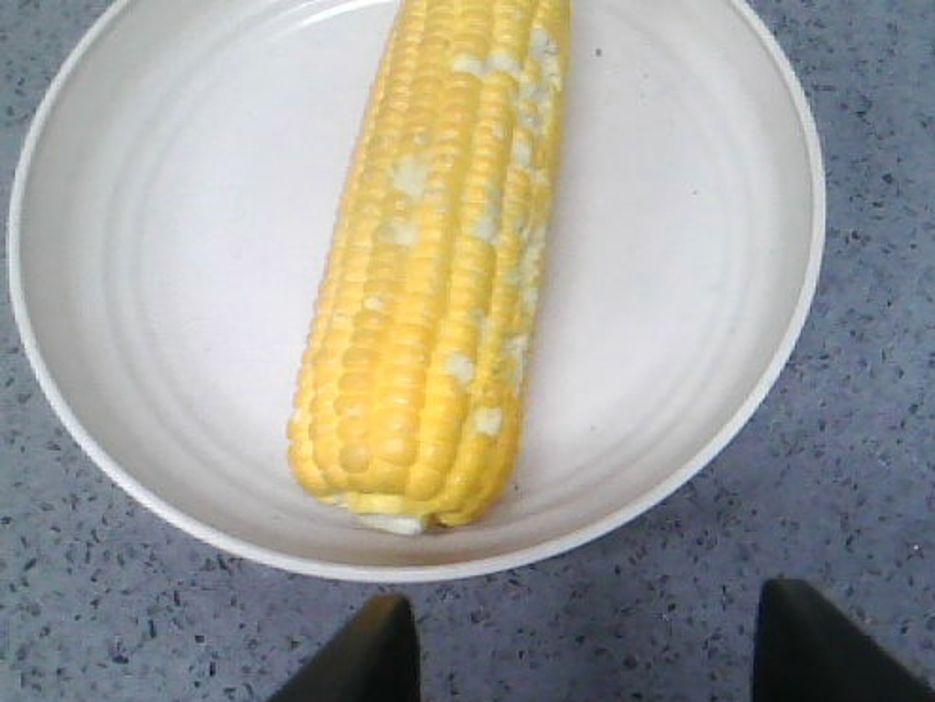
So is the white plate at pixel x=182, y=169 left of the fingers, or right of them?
left
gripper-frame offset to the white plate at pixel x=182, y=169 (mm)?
left by 103 mm; up by 41 mm; forward by 154 mm
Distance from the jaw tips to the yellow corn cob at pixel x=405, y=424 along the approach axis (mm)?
65 mm
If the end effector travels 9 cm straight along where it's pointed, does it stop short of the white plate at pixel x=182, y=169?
yes
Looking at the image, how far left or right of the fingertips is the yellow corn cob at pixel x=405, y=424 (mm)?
left by 33 mm
